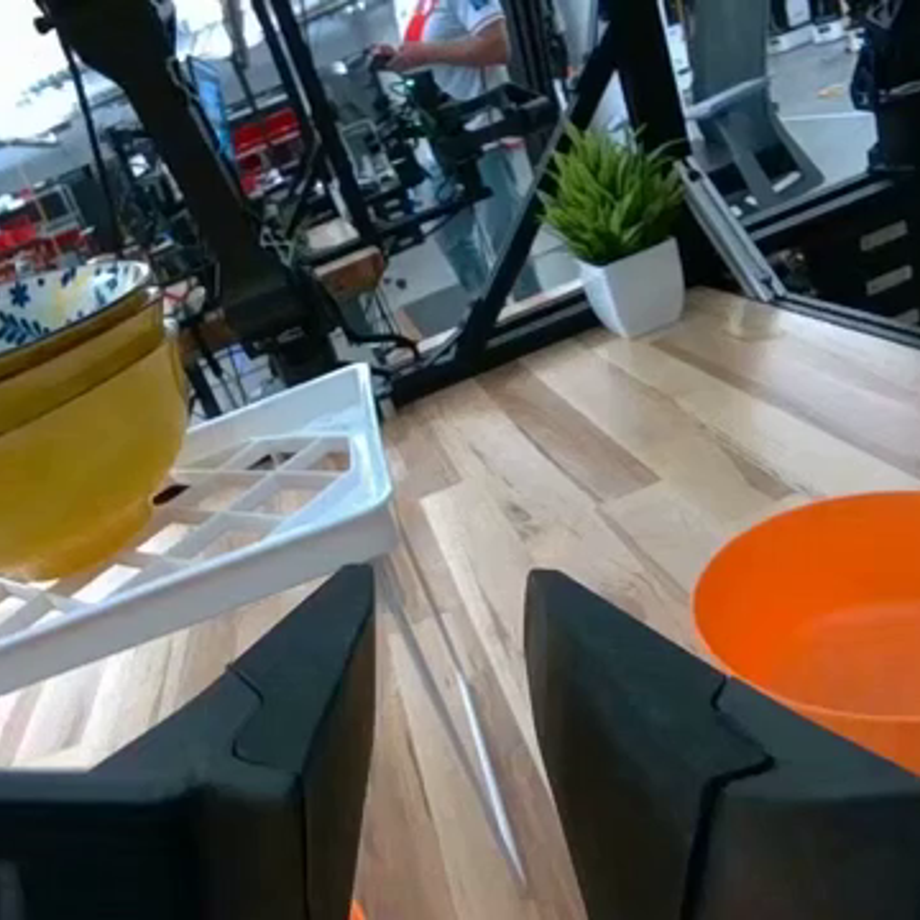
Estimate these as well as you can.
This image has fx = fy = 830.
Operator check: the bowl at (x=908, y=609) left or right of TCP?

Right

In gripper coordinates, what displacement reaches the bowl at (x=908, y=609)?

187mm to the right; 102mm down; 181mm forward

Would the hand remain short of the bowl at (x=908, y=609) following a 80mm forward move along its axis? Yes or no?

Yes

